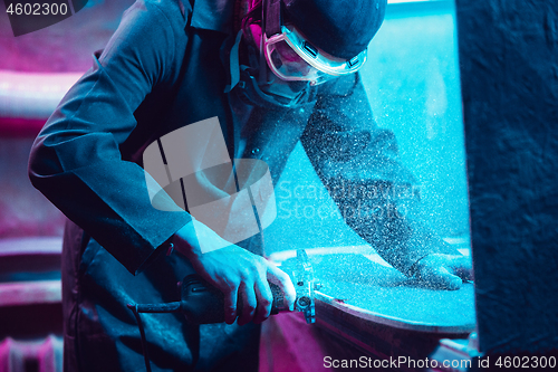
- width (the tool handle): 53 millimeters
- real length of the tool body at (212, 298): 270 millimeters
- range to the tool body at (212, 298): 634 millimeters
